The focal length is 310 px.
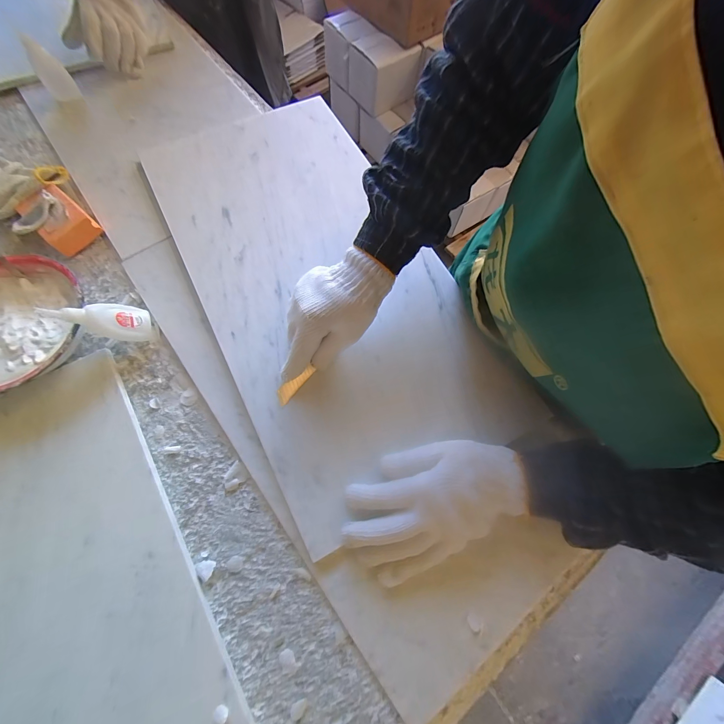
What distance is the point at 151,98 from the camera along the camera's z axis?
0.509 metres

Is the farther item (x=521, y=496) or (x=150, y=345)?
(x=150, y=345)

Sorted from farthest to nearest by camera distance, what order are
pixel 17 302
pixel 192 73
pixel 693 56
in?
pixel 192 73 > pixel 17 302 > pixel 693 56

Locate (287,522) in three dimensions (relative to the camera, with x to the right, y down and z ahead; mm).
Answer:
(-78, 168, 327)

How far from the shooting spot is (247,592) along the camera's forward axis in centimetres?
31.1

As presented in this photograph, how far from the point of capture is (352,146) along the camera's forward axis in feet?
1.591

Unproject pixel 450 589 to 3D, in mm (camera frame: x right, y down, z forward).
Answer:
(88, 225, 309)

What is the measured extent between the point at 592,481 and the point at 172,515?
403 millimetres

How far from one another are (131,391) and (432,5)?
5.034 ft

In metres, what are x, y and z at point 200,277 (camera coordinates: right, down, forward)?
(-0.209, -0.109, 0.404)

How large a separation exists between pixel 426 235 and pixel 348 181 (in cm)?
22.7

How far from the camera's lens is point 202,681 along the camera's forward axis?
0.279 meters

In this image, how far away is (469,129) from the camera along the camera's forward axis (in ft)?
0.868

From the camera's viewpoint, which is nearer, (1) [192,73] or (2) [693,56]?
(2) [693,56]

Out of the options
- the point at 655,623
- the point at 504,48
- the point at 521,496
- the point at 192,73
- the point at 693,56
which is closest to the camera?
the point at 693,56

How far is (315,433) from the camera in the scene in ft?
1.137

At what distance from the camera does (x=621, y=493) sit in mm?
253

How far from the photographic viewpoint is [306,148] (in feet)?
1.582

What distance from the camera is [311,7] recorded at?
161.3 cm

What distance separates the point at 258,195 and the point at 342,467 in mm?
390

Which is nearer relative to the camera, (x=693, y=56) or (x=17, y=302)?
(x=693, y=56)

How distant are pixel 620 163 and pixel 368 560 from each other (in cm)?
35.2

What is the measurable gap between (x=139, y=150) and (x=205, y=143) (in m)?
0.099
